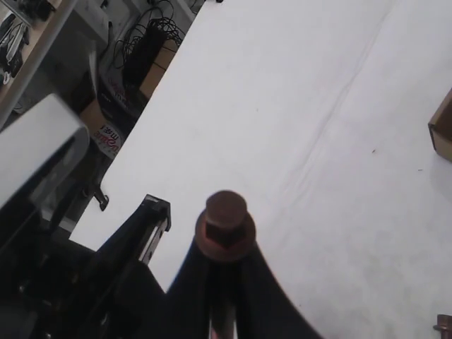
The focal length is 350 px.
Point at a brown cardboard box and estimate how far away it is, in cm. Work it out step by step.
Pixel: (167, 53)
Opposite edges: (143, 94), (174, 41)
Size in pixels = √((174 - 143)² + (94 - 41)²) = 61 px
True size ≈ 29.7 cm
Depth = focal length × true size / size in pixels = 350 × 29.7 / 61 = 170.4 cm
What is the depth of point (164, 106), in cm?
61.2
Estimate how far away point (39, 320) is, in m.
0.15
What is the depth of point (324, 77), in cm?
44.8
